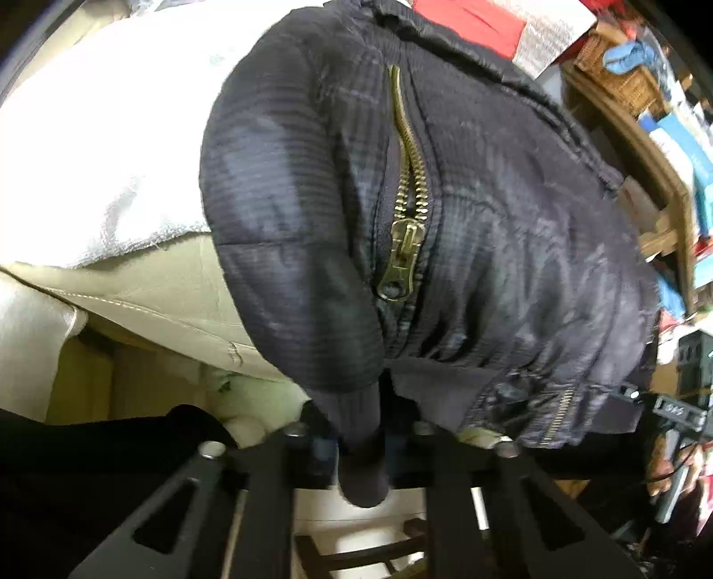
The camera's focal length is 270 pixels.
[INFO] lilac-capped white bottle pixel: no lilac-capped white bottle visible
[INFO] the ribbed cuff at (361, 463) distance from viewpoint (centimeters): 8.5
